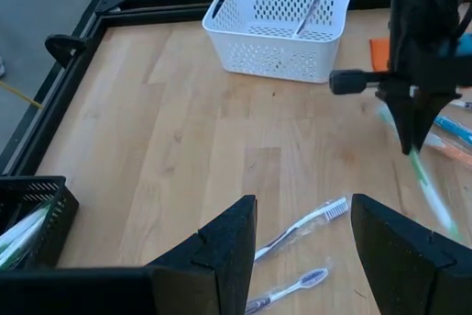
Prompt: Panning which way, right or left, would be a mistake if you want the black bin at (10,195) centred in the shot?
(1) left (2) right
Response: (2)

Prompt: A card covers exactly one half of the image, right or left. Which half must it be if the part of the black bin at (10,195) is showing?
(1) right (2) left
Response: (1)

